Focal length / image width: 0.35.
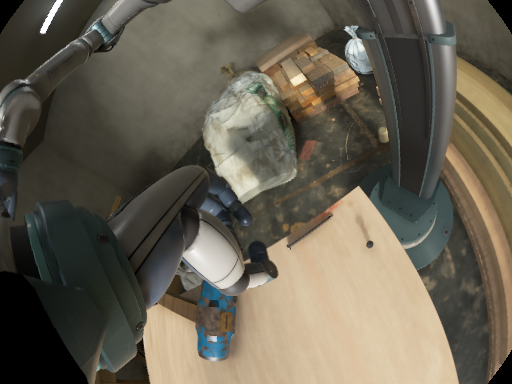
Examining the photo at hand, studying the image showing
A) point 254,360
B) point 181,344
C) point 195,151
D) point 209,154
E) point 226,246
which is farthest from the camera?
point 195,151

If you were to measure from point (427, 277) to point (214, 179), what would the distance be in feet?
2.954

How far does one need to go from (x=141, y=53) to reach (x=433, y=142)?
2.996 meters

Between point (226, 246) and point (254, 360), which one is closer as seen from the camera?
point (226, 246)

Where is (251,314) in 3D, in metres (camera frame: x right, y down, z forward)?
(-0.006, 0.154, 0.192)

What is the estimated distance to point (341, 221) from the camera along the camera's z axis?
17.9cm

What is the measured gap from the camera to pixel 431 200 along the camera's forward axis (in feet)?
1.542

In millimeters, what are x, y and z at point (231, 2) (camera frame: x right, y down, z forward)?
(-30, -231, 132)

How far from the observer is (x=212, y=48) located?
1.898 metres

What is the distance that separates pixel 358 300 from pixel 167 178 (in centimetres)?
18.6

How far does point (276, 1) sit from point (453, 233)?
10.185ft

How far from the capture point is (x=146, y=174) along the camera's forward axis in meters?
3.014

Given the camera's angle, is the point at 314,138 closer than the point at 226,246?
No

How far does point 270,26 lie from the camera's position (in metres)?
1.811

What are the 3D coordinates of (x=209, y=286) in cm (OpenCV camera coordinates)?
(-5.8, 11.8, 20.1)

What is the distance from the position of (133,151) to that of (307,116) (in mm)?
2861

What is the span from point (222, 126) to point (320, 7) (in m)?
2.677

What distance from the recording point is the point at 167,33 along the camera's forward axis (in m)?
1.547

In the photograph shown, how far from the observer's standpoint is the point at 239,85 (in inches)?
50.80

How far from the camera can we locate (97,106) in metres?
1.843

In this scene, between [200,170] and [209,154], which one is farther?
[209,154]

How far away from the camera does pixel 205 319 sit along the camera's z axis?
178 millimetres

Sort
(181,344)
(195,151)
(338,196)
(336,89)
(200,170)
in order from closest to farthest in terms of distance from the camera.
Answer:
(200,170) < (181,344) < (338,196) < (336,89) < (195,151)
